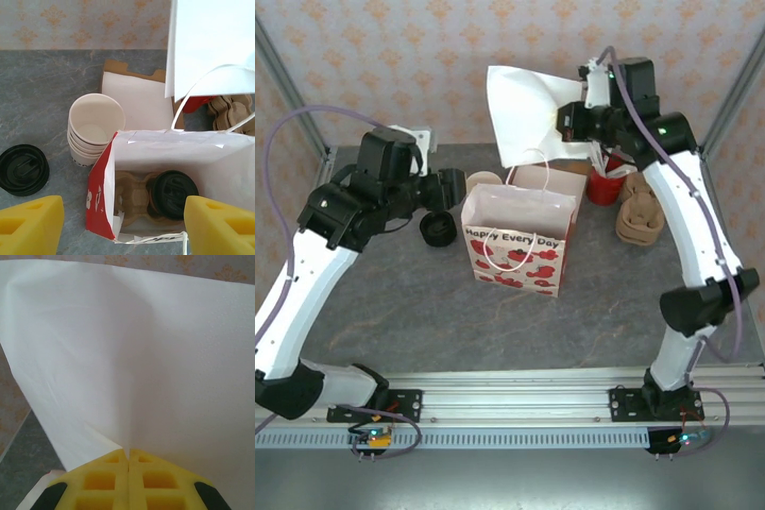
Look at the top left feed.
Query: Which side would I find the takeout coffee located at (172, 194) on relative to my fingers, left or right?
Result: right
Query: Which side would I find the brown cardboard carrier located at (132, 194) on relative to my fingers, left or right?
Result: right
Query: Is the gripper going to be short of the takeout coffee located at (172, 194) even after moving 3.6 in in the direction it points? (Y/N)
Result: Y
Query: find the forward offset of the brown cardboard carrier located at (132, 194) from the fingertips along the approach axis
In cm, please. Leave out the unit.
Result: 25.3
